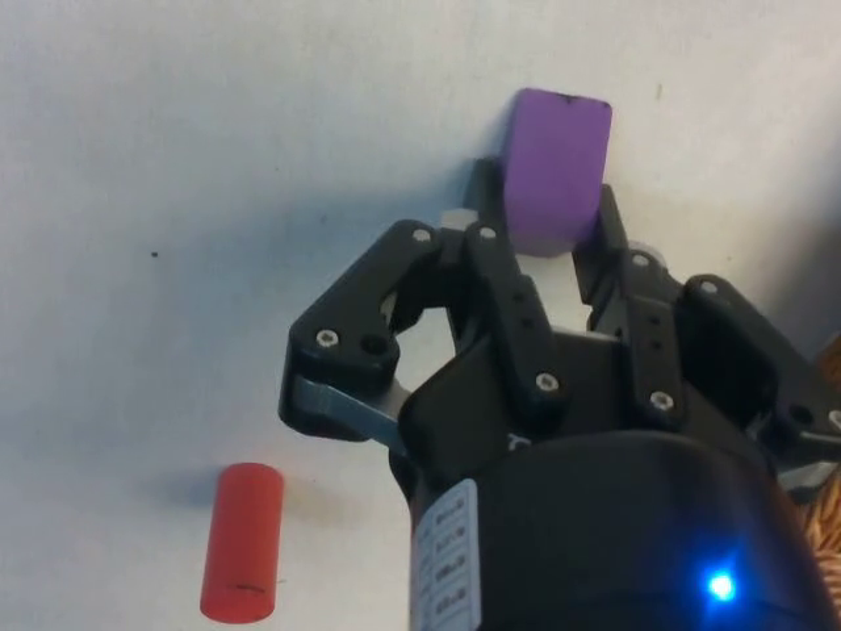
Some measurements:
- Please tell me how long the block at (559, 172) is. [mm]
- The real-world length of the block at (559, 172) comes to approximately 54 mm.
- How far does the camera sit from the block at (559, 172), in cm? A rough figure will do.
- The block at (559, 172) appears at a camera distance of 24 cm.
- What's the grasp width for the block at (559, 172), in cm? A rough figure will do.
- In reality, the block at (559, 172) is 3 cm wide.
